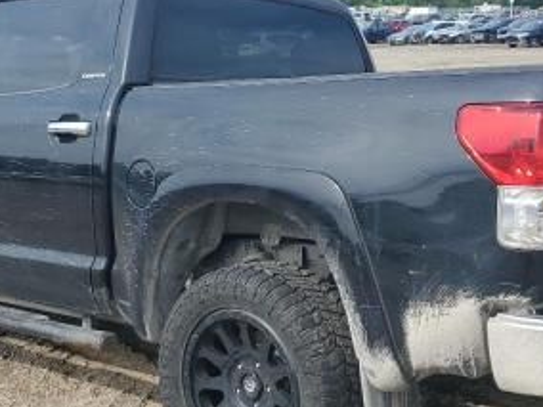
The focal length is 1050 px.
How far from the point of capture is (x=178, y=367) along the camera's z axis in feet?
12.5

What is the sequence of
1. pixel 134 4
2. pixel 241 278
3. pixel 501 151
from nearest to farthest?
pixel 501 151 < pixel 241 278 < pixel 134 4

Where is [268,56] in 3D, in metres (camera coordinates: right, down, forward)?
(-0.01, -0.67, 4.82)

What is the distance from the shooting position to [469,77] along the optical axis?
314 cm

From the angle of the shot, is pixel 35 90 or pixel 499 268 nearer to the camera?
pixel 499 268

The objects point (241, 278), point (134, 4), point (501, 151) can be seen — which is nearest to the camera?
point (501, 151)

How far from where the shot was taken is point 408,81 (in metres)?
3.30

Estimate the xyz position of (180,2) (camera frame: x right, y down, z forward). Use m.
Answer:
(-0.39, -0.85, 4.48)

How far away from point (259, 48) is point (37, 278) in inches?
56.4

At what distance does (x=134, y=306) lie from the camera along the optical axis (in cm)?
407

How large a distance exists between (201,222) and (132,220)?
0.89ft

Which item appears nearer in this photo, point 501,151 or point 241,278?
point 501,151

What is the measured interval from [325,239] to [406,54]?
51.1 metres

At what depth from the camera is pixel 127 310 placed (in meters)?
4.12

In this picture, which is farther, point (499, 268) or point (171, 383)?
point (171, 383)

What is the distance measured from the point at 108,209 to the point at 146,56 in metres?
0.65

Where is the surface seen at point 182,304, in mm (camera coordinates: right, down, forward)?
(-322, 367, 3777)

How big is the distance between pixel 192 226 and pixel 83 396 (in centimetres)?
143

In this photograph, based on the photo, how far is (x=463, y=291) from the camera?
313 cm

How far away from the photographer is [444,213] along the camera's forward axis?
3.14 m

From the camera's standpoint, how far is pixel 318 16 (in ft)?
17.0

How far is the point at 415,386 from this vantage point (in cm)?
341

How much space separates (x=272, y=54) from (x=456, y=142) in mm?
1878
